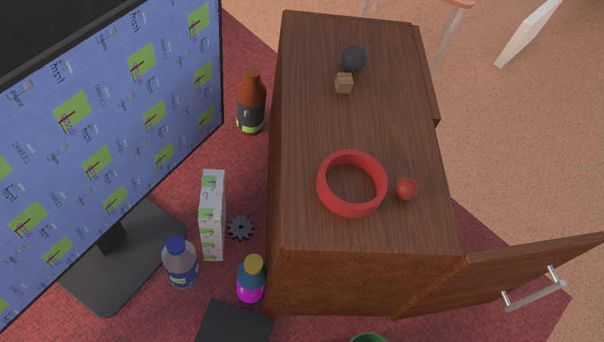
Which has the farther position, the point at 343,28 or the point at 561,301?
the point at 561,301

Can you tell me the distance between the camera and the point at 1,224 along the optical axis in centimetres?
51.6

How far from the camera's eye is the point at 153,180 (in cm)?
77.6

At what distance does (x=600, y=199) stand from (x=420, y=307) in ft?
4.987

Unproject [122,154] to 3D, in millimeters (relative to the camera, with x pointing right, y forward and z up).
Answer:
(-272, 651, 24)

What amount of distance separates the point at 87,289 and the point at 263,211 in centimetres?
35.7

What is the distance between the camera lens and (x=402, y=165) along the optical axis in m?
0.616

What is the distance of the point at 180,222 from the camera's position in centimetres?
86.0

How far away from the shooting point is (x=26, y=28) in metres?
0.876

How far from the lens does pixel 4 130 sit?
44.7 centimetres

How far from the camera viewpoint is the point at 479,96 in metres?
2.060

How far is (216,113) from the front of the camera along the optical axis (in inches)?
33.33

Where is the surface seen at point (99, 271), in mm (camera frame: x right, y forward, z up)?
(-371, 785, -185)

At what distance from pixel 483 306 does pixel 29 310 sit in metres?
0.847

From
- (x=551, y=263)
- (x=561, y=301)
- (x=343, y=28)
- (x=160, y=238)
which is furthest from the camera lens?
(x=561, y=301)

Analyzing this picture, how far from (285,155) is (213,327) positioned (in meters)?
0.359

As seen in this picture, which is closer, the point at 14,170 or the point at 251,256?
the point at 14,170
